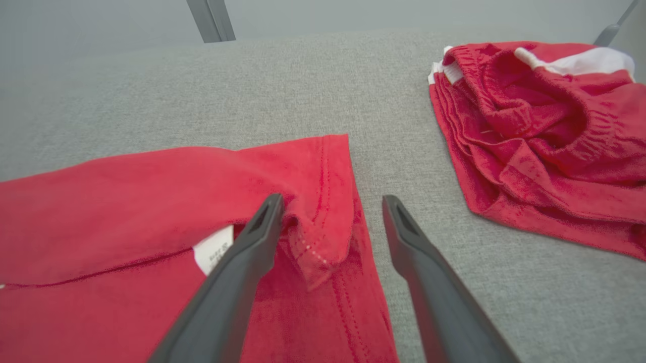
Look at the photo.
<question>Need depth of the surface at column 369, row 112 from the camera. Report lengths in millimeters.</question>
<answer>The surface at column 369, row 112 sits about 197 millimeters away.</answer>
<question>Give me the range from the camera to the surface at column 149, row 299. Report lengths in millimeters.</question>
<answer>It's 119 millimeters away.</answer>
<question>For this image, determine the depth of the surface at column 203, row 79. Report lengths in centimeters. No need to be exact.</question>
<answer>I'd estimate 23 centimeters.</answer>
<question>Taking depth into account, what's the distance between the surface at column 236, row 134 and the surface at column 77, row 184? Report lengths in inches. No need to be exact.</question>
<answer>About 4 inches apart.</answer>
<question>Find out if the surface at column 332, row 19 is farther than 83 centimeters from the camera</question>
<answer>no</answer>
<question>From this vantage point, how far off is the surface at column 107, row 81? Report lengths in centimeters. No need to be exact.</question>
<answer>Roughly 25 centimeters.</answer>
